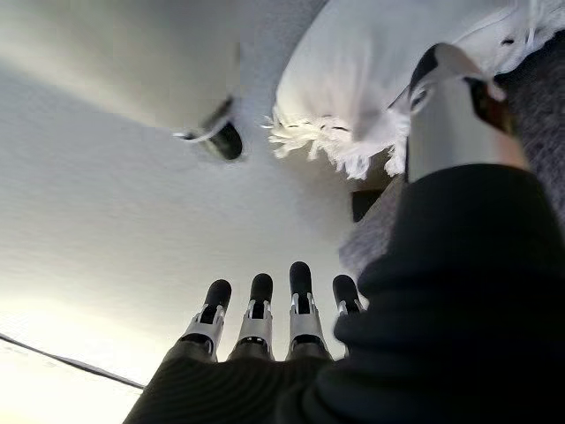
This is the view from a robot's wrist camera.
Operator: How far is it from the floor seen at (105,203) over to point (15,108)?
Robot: 22.3 cm
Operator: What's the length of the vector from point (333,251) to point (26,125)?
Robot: 66.8 cm
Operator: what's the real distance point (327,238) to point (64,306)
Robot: 61.7 cm
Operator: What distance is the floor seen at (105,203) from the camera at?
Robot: 55.9 cm
